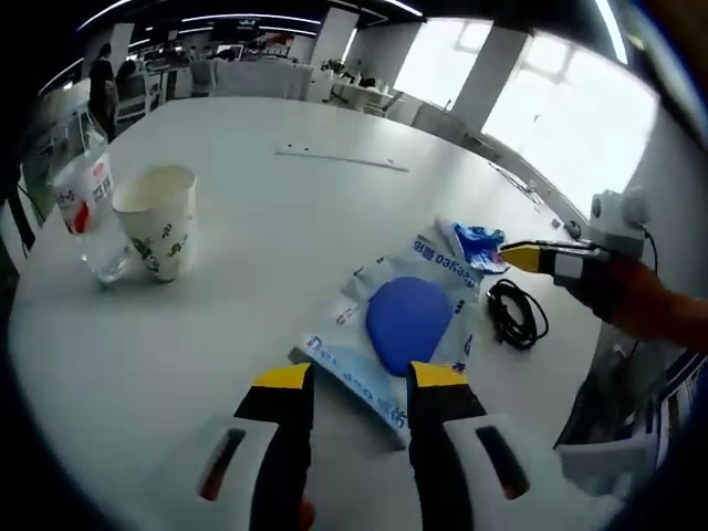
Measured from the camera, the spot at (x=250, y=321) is 16.1 cm away.
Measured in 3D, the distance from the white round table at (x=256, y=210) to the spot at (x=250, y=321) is 14.0 cm.
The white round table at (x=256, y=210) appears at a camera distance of 24.5 cm.
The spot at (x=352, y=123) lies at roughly 67.8 cm from the camera.
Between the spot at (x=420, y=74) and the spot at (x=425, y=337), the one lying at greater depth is the spot at (x=420, y=74).
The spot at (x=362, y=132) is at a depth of 62.6 cm.
